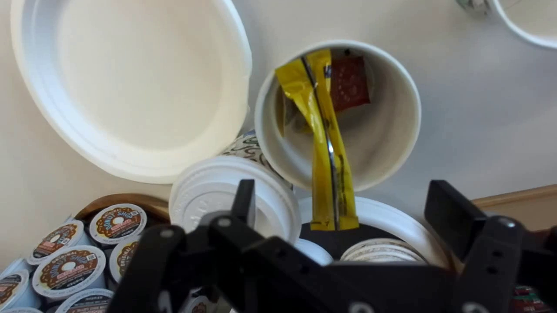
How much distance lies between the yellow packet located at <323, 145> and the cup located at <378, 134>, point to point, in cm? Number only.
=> 6.5
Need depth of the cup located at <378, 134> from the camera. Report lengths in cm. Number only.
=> 21.4
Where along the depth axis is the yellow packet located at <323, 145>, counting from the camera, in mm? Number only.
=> 166
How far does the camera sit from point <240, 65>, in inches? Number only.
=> 10.3
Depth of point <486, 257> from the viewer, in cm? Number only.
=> 9.0
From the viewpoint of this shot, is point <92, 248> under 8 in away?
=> no
